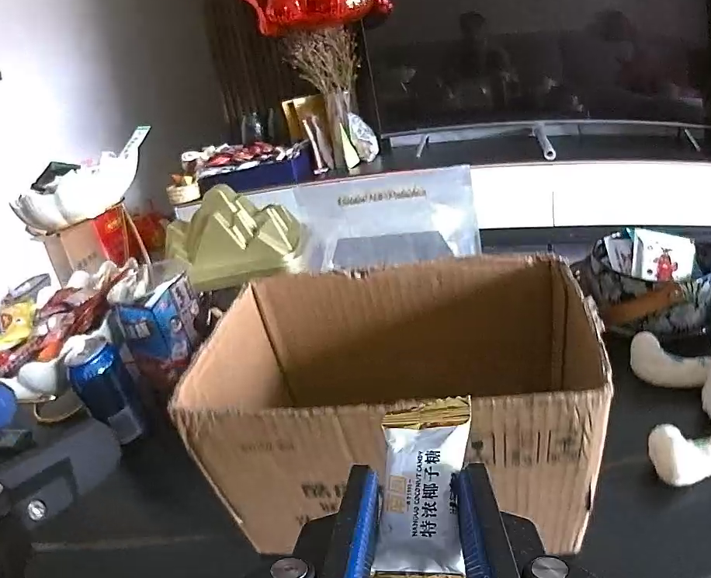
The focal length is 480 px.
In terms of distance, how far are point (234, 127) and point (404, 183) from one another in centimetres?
158.7

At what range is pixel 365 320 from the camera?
14.42 inches

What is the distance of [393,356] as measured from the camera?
37.8 centimetres

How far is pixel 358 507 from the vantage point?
0.308 feet

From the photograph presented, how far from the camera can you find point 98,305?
50.9cm

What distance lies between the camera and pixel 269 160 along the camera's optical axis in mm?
1539

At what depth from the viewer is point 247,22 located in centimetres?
163.7

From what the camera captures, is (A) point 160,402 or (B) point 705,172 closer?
(A) point 160,402

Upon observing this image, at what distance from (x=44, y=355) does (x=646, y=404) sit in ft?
2.055

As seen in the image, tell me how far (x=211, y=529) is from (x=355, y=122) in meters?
1.451

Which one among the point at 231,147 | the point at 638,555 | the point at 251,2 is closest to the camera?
the point at 638,555

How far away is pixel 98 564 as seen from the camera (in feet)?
1.064

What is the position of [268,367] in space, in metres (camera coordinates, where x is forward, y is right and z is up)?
(0.383, -0.071, -0.062)

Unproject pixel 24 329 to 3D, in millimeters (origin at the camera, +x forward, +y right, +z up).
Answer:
(549, -463, -37)

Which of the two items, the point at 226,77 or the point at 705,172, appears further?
the point at 226,77

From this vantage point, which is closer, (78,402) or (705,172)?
(78,402)

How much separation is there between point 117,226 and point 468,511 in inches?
109.19

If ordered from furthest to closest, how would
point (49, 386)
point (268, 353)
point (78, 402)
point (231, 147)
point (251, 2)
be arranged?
point (231, 147) > point (251, 2) > point (78, 402) > point (49, 386) > point (268, 353)

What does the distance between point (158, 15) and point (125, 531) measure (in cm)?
359.3

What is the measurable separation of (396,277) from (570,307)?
124 millimetres

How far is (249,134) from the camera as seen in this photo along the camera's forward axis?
1.793 m

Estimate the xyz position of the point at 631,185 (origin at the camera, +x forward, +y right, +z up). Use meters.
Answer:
(1.220, 0.794, 0.330)

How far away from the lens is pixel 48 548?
0.344 m
